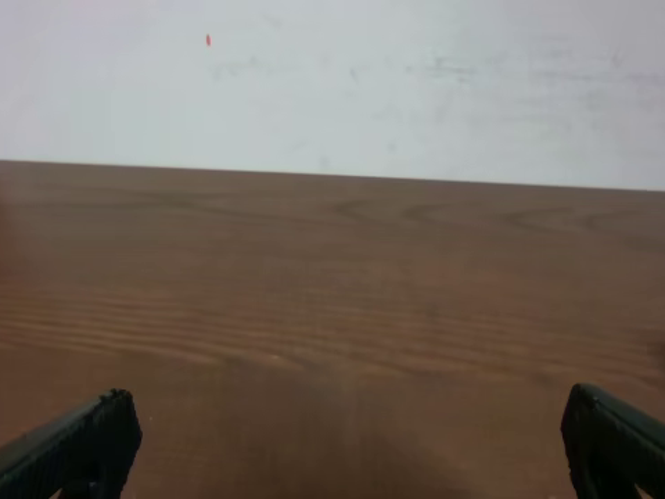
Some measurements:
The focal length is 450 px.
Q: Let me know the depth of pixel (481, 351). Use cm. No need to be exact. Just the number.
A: 34
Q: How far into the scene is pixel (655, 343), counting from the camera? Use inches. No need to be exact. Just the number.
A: 14
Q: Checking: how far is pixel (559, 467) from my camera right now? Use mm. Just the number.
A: 256
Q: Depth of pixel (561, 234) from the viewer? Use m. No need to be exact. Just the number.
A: 0.49
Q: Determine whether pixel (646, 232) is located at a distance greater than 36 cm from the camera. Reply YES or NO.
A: YES
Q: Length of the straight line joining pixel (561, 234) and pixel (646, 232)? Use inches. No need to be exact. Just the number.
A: 4
